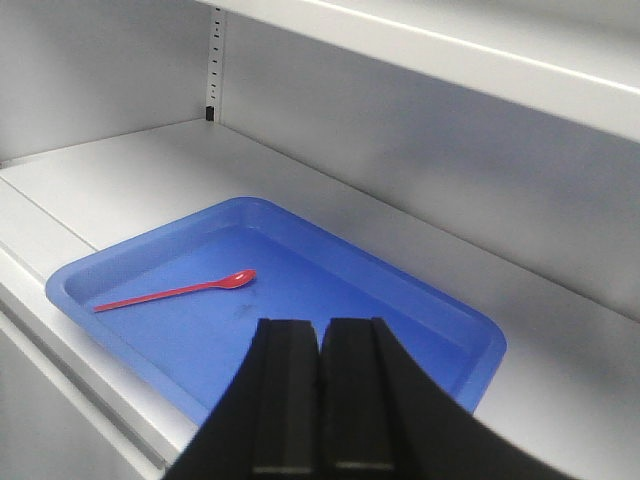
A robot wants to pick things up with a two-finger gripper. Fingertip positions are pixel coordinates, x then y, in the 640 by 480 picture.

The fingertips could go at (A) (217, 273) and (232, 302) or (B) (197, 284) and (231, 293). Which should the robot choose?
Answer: A

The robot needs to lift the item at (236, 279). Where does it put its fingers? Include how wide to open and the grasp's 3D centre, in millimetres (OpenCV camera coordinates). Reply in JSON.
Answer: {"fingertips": [[209, 278], [220, 300]], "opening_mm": 33, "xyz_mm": [-98, 61, 464]}

